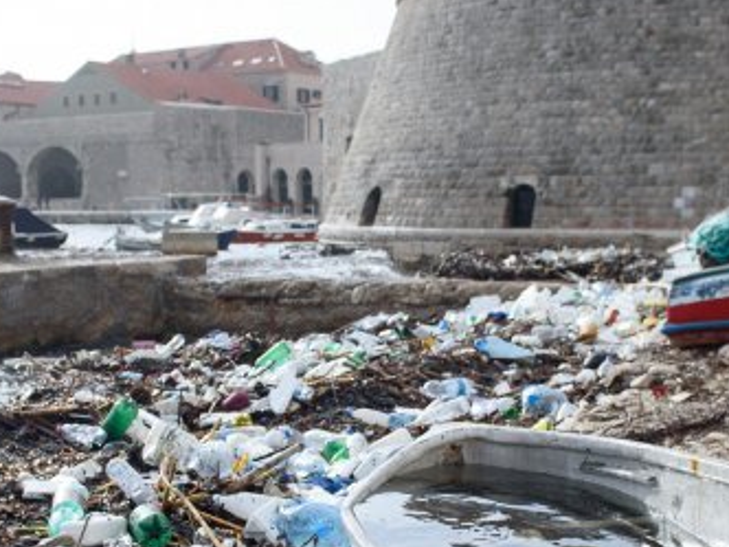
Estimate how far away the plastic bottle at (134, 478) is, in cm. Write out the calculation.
Edge pixels: (108, 460), (155, 502)
Physical size ≈ 28.2 cm
Size in the image = sqrt((155 - 108)^2 + (502 - 460)^2) = 63 px
Focal length ≈ 1280 px
Distance from the camera = focal length * physical size / size in the image = 1280 * 28.2 / 63 = 573.0 cm
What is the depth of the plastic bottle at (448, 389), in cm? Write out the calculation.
Edge pixels: (422, 390), (474, 386)
Physical size ≈ 30.3 cm
Size in the image = sqrt((474 - 422)^2 + (390 - 386)^2) = 52 px
Distance from the camera = focal length * physical size / size in the image = 1280 * 30.3 / 52 = 745.8 cm
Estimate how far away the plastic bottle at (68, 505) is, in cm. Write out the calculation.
Edge pixels: (69, 475), (57, 536)
Physical size ≈ 26.7 cm
Size in the image = sqrt((69 - 57)^2 + (536 - 475)^2) = 62 px
Distance from the camera = focal length * physical size / size in the image = 1280 * 26.7 / 62 = 551.2 cm
